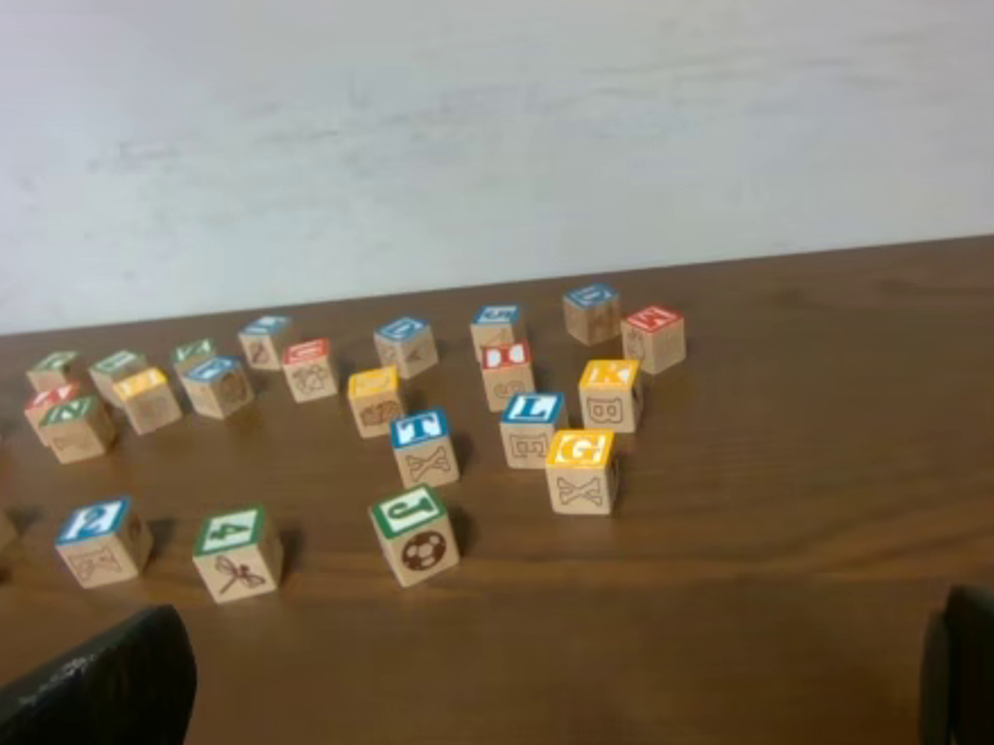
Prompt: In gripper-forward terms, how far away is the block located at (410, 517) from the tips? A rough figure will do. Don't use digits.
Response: twenty-one centimetres

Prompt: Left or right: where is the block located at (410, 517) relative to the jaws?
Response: left

